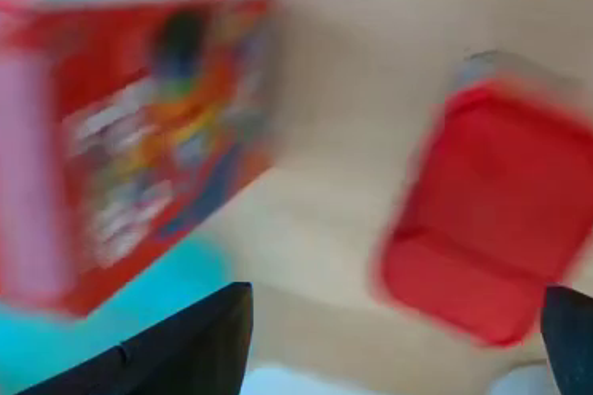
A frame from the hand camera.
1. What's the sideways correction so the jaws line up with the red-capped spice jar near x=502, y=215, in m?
Approximately 0.028 m right.
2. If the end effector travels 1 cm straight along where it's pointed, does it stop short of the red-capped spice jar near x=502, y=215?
yes
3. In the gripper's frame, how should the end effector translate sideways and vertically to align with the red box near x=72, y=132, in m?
Shift 0.070 m left and 0.035 m up.
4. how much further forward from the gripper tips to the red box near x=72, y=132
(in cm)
It's 1.4 cm.
